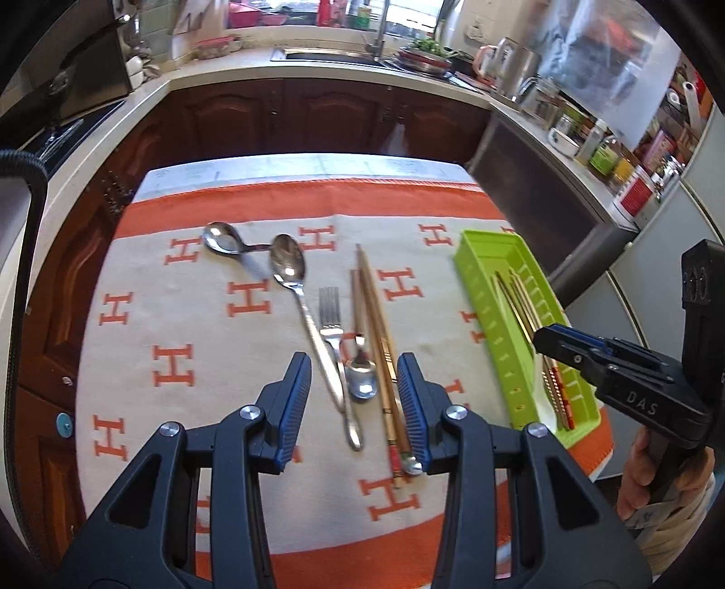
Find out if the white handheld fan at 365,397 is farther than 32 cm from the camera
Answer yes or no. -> I'd need a view that shows the white handheld fan, and this one doesn't.
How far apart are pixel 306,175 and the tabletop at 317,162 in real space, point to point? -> About 4.8 cm.
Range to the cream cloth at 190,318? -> Somewhere near 25.6 cm.
